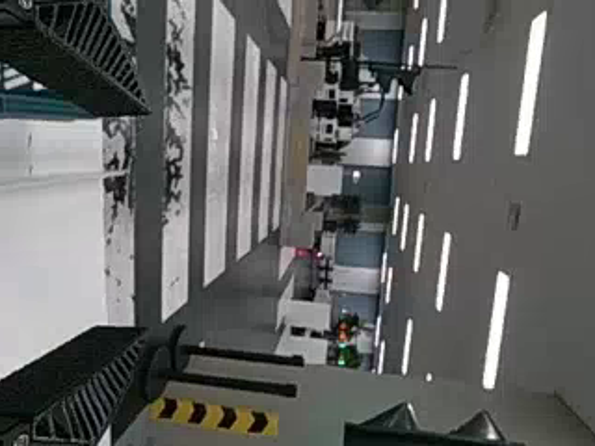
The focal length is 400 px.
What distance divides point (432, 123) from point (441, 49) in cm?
143.6

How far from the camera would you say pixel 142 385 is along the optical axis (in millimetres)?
2347

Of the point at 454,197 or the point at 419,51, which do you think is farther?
the point at 419,51

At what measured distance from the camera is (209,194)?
3237mm

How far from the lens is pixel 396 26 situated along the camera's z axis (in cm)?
1316.3

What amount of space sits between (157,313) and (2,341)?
7.105ft

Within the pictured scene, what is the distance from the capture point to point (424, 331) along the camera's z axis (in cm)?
735.9

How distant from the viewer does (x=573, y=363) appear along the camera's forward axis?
8.988 ft

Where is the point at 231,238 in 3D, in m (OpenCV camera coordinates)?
(-0.643, 0.154, 3.924)

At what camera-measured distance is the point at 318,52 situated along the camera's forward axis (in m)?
6.77

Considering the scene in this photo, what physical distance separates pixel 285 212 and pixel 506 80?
374.2cm

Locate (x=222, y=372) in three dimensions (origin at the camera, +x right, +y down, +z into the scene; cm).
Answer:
(-56.9, 113.0, 303.3)

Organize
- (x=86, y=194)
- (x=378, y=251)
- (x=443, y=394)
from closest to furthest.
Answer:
(x=86, y=194) → (x=443, y=394) → (x=378, y=251)

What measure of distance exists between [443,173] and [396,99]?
25.919 ft

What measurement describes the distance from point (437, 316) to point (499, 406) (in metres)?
3.98

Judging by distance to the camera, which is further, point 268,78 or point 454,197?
point 454,197

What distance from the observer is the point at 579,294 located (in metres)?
2.74

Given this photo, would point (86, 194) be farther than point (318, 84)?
No

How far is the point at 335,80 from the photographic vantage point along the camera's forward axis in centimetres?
885.5

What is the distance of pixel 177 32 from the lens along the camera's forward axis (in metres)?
2.43

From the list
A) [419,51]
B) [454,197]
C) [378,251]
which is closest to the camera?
[454,197]

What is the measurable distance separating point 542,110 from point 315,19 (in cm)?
533.6

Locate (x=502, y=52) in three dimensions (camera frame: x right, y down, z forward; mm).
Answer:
(2365, -1964, 4623)
